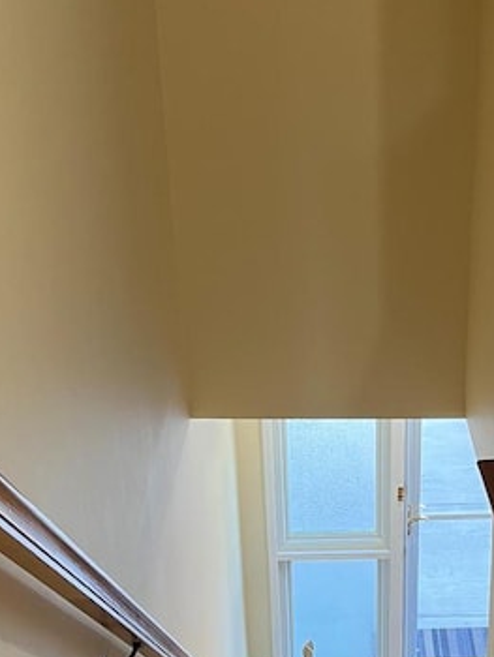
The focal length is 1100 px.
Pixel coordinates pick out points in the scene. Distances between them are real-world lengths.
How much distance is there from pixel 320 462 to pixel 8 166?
523cm

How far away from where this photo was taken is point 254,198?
154 inches

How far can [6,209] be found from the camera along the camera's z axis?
1969 mm

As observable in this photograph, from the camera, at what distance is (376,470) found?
6943mm

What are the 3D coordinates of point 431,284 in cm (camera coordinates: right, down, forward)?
(66, -15, 402)

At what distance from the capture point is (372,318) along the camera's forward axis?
4070 millimetres

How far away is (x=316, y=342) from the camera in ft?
13.5

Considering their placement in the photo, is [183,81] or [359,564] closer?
[183,81]

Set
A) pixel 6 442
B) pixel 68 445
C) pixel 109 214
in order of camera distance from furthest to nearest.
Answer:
pixel 109 214
pixel 68 445
pixel 6 442

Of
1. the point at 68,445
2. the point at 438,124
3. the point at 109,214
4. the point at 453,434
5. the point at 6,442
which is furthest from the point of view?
the point at 453,434

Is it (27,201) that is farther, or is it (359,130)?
(359,130)

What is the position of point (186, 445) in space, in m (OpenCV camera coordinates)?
(-0.23, 0.46, 4.31)

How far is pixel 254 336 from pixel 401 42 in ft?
3.69

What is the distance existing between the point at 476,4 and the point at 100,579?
2.42 metres

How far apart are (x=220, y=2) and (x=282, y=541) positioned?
13.8ft

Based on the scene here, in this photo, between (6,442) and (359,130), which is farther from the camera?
(359,130)

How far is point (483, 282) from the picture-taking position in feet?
12.1

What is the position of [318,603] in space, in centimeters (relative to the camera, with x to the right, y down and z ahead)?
(48, 188, 737)

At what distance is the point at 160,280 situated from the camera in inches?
145

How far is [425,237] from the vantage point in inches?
156

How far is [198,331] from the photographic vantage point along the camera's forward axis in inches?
162

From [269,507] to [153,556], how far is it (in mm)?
3550

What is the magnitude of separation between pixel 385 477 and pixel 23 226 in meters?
5.13
